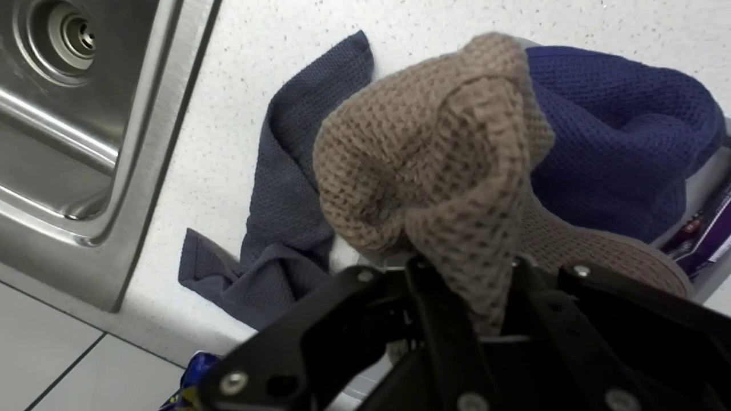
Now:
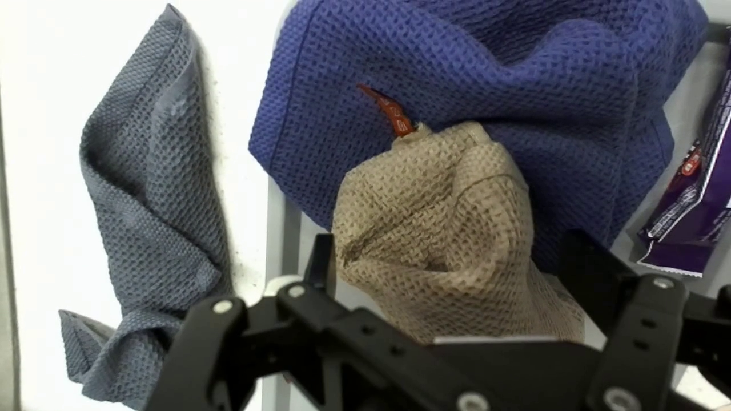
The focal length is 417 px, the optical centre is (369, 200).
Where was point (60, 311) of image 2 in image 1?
[189, 229]
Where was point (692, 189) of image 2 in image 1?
[689, 243]
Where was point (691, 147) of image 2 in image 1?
[695, 214]
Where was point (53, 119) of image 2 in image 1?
[238, 87]
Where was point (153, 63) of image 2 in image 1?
[333, 68]
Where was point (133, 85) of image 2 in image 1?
[313, 80]
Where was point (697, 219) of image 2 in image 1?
[686, 264]
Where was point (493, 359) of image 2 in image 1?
on the gripper
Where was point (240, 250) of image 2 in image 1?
hidden
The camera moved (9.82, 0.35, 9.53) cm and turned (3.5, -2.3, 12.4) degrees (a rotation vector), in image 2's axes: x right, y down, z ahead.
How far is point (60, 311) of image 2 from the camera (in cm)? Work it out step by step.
In image 1: (189, 229)
Lens distortion: small
Without the rotation = (189, 229) rotated by (-3.5, 2.3, -12.4) degrees = (220, 290)
Shift in x = 220 − 60 = 160 px
Pixels from centre = 220 − 369 = -149 px
Depth = (focal length × move right − pixels from centre × move ahead) / shift = (417 × 9.82 − (-149) × 9.53) / 160 = (4094.94 − (-1419.97)) / 160 = 5514.91 / 160 = 34.5 cm
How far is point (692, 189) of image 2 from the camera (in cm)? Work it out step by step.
In image 1: (689, 243)
Lens distortion: small
Without the rotation = (689, 243) rotated by (-3.5, 2.3, -12.4) degrees = (722, 196)
Shift in x = 722 − 692 = 30 px
Pixels from centre = 722 − 369 = 353 px
Depth = (focal length × move right − pixels from centre × move ahead) / shift = (417 × 9.82 − 353 × 9.53) / 30 = (4094.94 − 3364.09) / 30 = 730.85 / 30 = 24.4 cm
